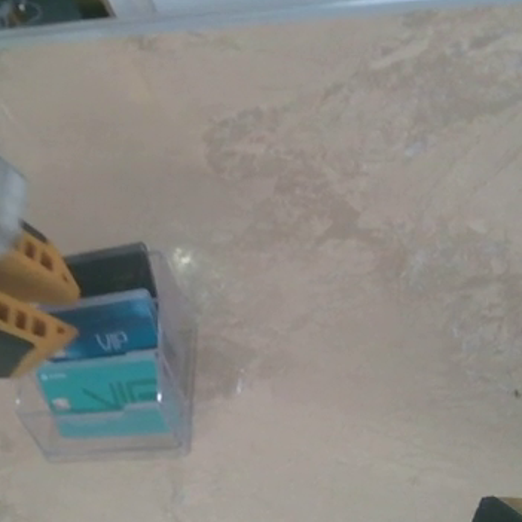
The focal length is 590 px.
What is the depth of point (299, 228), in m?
0.428
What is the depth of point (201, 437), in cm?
37.5
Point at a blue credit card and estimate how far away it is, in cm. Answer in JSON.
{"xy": [113, 324], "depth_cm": 37.5}
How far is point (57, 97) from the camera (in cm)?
64.2
